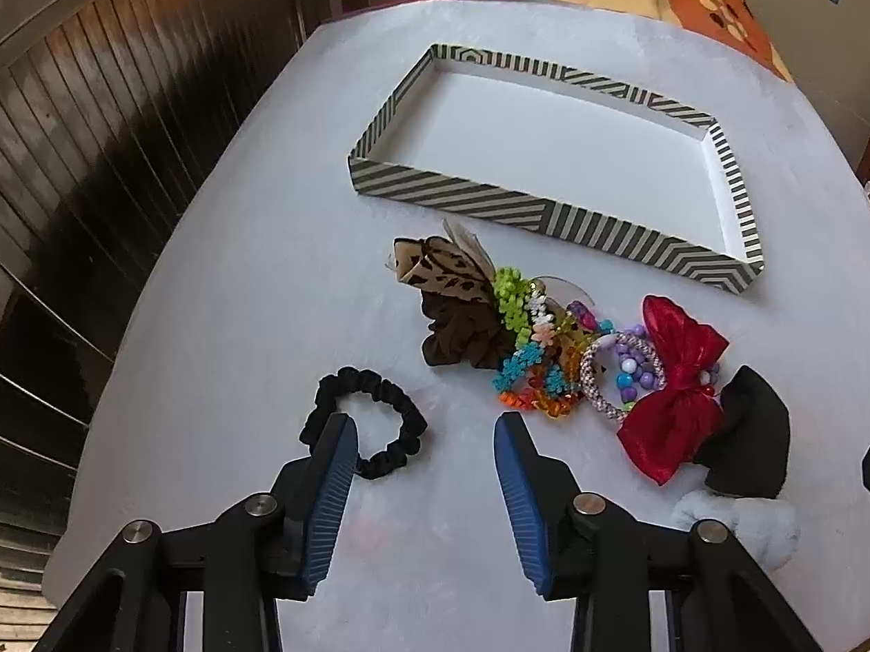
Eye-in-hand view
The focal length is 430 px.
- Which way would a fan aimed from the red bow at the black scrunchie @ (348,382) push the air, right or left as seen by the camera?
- left
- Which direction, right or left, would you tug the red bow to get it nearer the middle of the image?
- left
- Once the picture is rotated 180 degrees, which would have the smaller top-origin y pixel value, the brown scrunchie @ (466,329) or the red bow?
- the red bow
